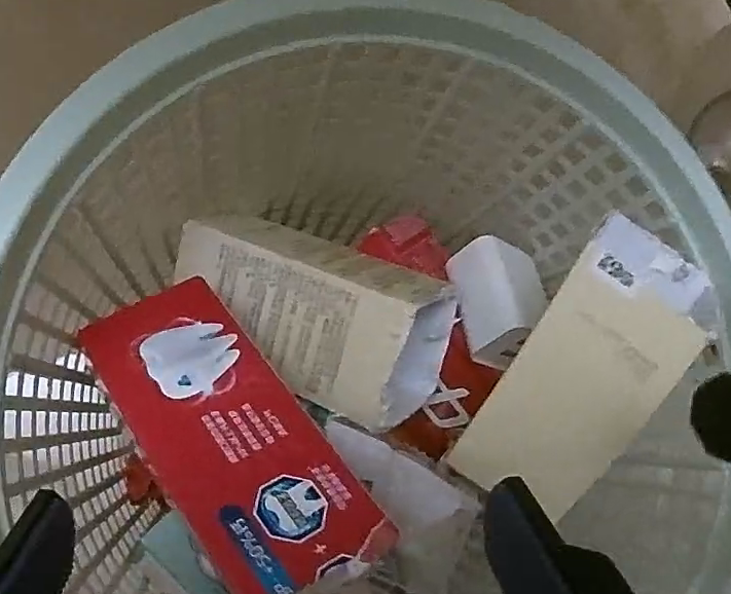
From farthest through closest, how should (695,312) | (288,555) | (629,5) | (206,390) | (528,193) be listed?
(629,5) → (528,193) → (695,312) → (206,390) → (288,555)

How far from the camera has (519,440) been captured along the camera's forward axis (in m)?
0.195

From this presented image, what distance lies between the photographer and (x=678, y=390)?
0.214 meters

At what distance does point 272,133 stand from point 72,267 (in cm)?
7.9

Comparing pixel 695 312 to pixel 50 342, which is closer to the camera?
pixel 50 342

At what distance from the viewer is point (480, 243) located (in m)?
0.245

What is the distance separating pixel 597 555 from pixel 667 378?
0.322ft

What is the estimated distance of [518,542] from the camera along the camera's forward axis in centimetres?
9.9

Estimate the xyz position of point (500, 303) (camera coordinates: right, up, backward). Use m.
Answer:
(0.051, -0.002, -0.235)

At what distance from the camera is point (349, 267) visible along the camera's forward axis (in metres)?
0.214

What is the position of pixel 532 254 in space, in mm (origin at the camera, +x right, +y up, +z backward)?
(69, 18, -254)

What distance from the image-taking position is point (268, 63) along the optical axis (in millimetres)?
166

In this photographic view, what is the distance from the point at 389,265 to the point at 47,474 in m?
0.132

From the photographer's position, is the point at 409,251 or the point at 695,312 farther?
the point at 409,251

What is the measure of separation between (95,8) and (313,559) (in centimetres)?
38.9

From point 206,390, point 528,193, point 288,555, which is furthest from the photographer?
point 528,193

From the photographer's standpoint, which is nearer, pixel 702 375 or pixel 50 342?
pixel 50 342

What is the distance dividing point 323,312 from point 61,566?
12.5 centimetres

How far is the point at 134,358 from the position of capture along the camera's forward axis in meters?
0.175

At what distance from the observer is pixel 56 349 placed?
0.160 m

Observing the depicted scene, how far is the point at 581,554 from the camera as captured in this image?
0.291 ft

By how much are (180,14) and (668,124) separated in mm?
333

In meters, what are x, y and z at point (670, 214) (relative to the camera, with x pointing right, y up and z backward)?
(0.105, 0.029, -0.197)
